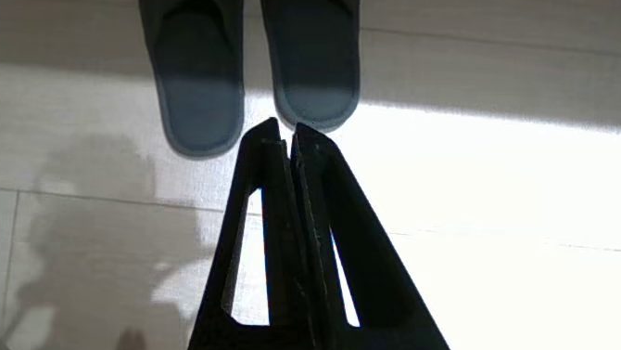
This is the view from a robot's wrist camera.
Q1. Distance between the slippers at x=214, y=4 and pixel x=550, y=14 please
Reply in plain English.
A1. From the slippers at x=214, y=4 to pixel x=550, y=14 it is 340 millimeters.

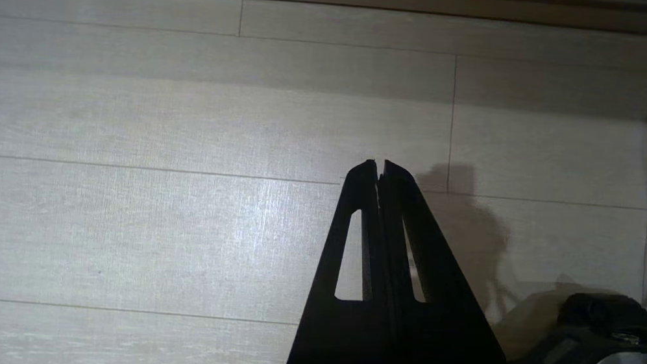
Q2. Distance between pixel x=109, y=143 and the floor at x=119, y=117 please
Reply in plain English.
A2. From pixel x=109, y=143 to the floor at x=119, y=117 it is 40 millimeters.

